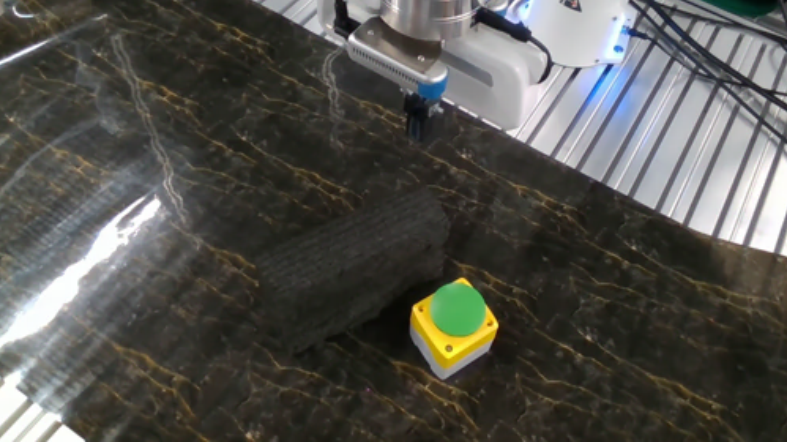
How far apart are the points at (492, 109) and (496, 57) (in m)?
0.051
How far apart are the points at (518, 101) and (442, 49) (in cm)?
7.1
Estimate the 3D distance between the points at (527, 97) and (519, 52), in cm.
4.1
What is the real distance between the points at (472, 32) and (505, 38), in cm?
3.2
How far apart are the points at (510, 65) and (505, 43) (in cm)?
1.7
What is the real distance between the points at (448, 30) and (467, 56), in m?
0.031
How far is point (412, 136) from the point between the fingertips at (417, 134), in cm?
1.1
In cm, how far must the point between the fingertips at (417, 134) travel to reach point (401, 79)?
7.9
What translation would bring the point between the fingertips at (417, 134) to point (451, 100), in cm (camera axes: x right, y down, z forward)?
3.5, -2.6, -9.6
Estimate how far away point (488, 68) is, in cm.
54.0
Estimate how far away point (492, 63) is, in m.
0.535
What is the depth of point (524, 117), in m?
0.576
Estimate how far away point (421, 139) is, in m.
0.673
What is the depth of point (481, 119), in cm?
58.6
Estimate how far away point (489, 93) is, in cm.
56.0
